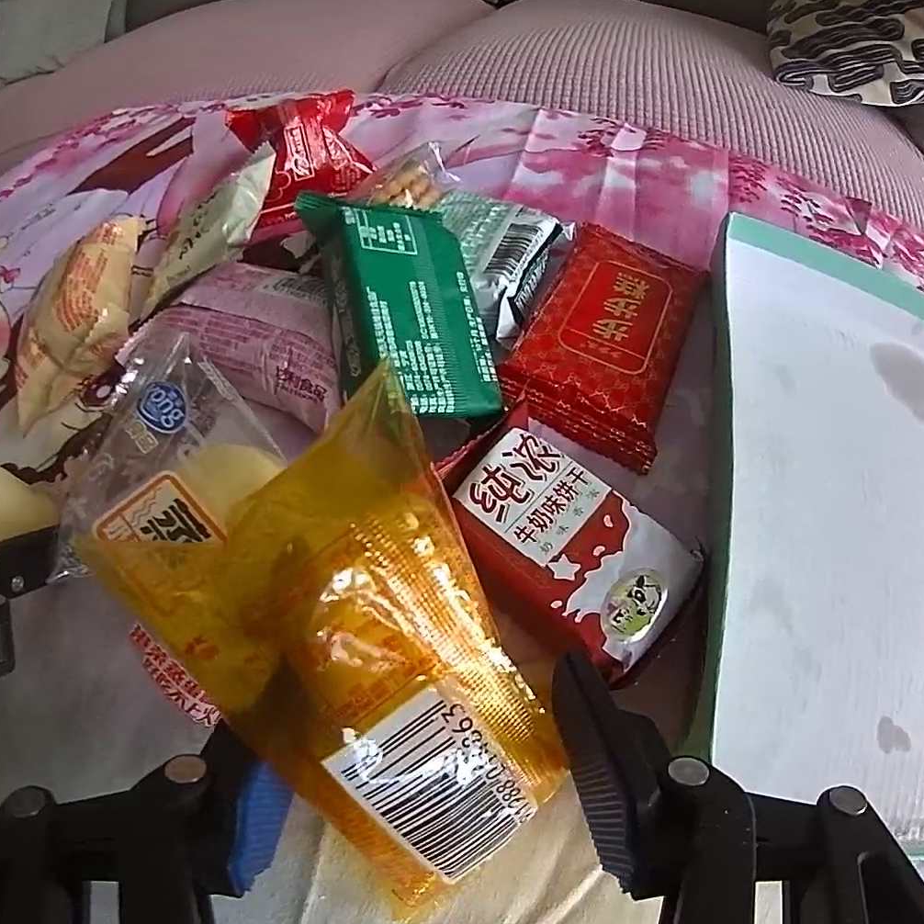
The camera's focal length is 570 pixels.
Starting a slow upward pan at the bottom of the picture, which would a viewer see before the other: the red-and-white biscuit pack located at (591, 572) or the green packet located at (401, 298)?
The red-and-white biscuit pack.
Would the horizontal pixel coordinate of the centre be smaller than that of the white tray located at (917, 506)?
Yes.
Pulled directly away from the camera, would the yellow snack located at (335, 626) lead the way ahead of the red-and-white biscuit pack located at (591, 572)?
No.
Suppose the red-and-white biscuit pack located at (591, 572) is pushed on its left side, camera view. Does it slide toward the green packet located at (401, 298)?
No.
On a slide of this picture viewed from its printed side, which way from the green packet located at (401, 298) is the red-and-white biscuit pack located at (591, 572), right or left?
Right.
By the rule that equal-sized things look smaller with distance, which of two equal-sized objects at these positions would seem largest, the green packet located at (401, 298) or the yellow snack located at (335, 626)?
The yellow snack.
